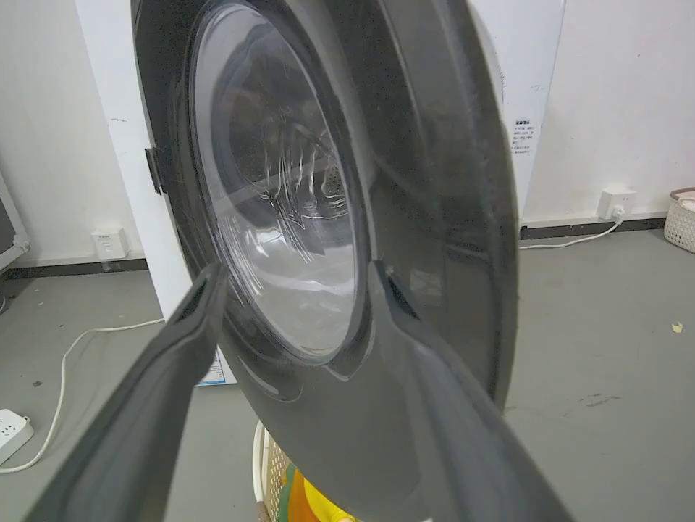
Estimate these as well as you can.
The camera is separated from the spot at pixel (592, 38) by 38.1 in.
From the camera, the spot at pixel (554, 233) is more distant than the spot at pixel (3, 446) by 27.2 in.
Of the spot at pixel (661, 432) and the spot at pixel (628, 123), the one with the larger depth is the spot at pixel (628, 123).
The distance from the camera to the spot at pixel (83, 217) is 40.1 in.
In this image, the depth of the spot at pixel (685, 70) is roughly 41.1 in.
The spot at pixel (3, 446) lies at a distance from the spot at pixel (628, 123) of about 68.2 in.
